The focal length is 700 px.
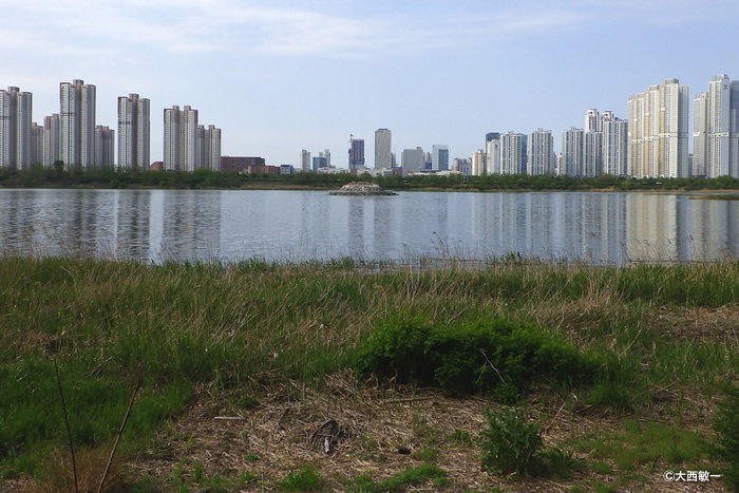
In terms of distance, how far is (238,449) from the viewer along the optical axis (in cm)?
475

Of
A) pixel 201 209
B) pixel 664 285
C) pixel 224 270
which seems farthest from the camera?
pixel 201 209

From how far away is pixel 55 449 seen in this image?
4438 millimetres

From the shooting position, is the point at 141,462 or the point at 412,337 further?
the point at 412,337

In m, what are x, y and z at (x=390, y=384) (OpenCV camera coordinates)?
(0.18, 1.18, 5.94)

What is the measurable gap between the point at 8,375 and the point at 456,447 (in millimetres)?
3743

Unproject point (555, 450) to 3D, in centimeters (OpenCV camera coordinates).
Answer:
(121, 132, 452)

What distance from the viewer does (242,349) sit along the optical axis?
6.35 m

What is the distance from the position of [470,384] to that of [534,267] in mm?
7703

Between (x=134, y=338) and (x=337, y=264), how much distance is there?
9682 mm

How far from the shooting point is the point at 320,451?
4.72 metres

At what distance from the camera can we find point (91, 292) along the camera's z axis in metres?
8.56

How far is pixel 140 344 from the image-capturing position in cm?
647

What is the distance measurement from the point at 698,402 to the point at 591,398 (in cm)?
89

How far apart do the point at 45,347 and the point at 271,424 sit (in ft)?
9.95

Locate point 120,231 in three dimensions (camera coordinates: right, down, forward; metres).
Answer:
(-11.11, -0.66, 31.16)

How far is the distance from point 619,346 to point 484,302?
2659mm

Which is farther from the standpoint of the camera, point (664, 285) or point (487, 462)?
point (664, 285)

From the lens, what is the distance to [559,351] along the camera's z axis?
5938mm

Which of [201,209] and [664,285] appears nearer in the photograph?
[664,285]

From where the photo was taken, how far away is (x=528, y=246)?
1065 inches

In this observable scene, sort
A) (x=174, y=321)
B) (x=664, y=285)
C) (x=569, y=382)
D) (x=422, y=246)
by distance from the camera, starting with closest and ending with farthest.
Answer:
(x=569, y=382) < (x=174, y=321) < (x=664, y=285) < (x=422, y=246)

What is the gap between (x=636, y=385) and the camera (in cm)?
591
